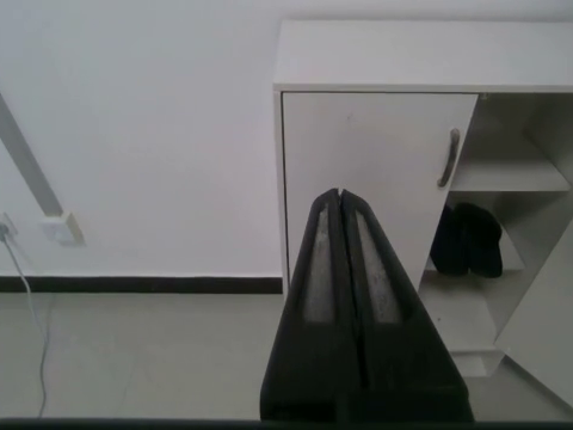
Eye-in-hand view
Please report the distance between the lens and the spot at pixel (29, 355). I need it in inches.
Approximately 39 inches
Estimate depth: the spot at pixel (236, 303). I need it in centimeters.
Approximately 107 centimeters
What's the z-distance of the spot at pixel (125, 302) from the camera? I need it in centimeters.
Approximately 108 centimeters
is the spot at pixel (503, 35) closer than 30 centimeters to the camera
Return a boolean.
False
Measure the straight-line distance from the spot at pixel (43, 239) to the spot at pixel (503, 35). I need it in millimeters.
Approximately 1059 millimeters
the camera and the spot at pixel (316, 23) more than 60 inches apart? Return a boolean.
False
